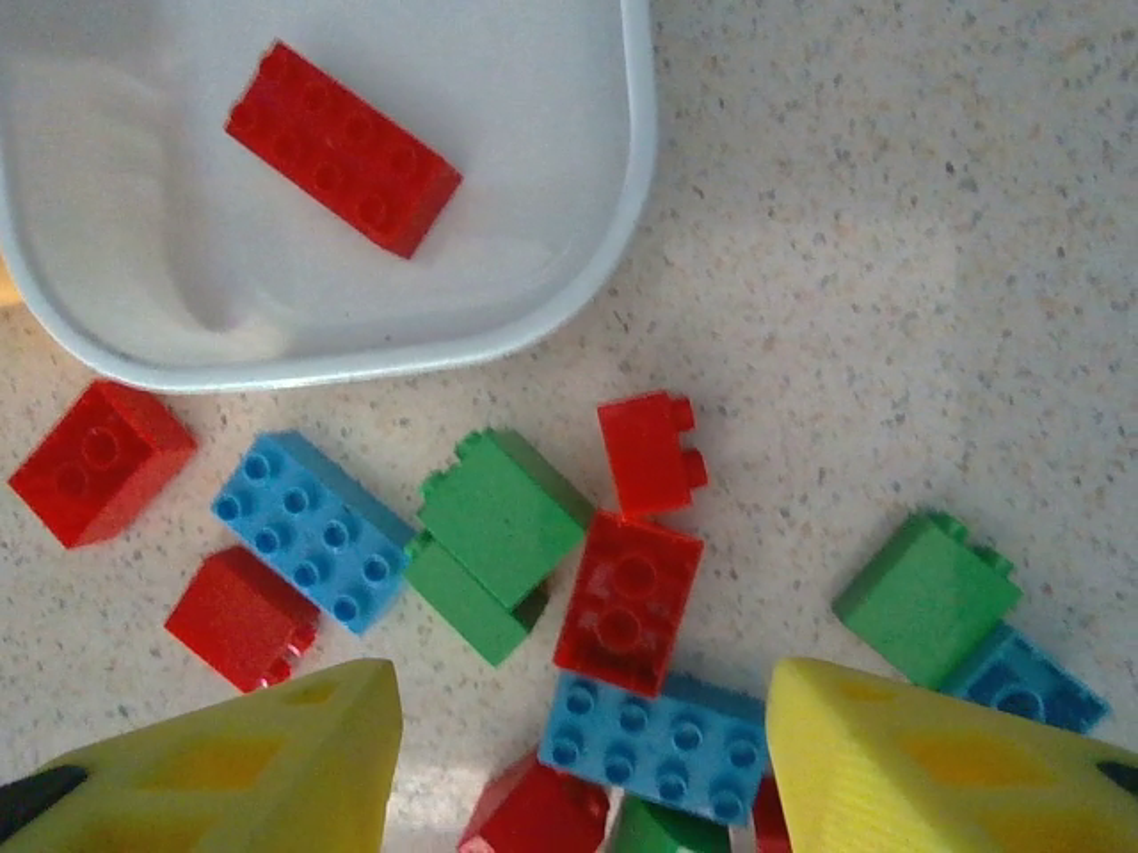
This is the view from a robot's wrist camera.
Q: Sorting the long red brick located at (342, 146) and the blue brick located at (667, 736) by pixel row counted from the top, smallest first, which ends up first in the list: the blue brick located at (667, 736) or the long red brick located at (342, 146)?
A: The long red brick.
Q: Is it false that the long red brick located at (342, 146) sits right of the photo's centre?
A: Yes.
Q: If the long red brick located at (342, 146) stays put and the blue brick located at (667, 736) is nudged so they touch, which way is the blue brick located at (667, 736) nudged, left or right, as the camera sees it?
A: Left.
Q: Trimming the image upward from its lower edge, which of the long red brick located at (342, 146) or the blue brick located at (667, 736) is the first to be trimmed off?
A: The blue brick.
